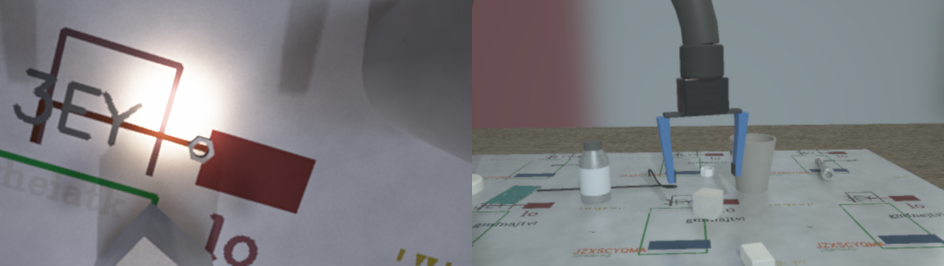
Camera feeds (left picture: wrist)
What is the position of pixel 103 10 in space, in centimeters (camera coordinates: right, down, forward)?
(-5.1, -4.7, 13.6)

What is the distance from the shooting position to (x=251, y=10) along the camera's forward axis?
0.146 metres

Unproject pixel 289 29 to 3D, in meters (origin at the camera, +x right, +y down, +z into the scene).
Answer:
(0.020, -0.040, 0.149)

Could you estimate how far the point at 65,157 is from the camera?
141 millimetres

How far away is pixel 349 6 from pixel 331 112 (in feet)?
0.134

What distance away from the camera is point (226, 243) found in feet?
0.515

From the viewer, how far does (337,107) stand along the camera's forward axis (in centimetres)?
15.6

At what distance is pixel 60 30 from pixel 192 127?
0.063 m

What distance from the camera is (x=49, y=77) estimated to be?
0.136 m

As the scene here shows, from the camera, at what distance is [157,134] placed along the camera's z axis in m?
0.146

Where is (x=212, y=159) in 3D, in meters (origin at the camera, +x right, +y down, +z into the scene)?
(-0.010, 0.011, 0.151)

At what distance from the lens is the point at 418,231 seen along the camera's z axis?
0.170m

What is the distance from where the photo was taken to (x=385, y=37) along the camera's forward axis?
5.42 inches

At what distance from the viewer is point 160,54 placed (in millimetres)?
142
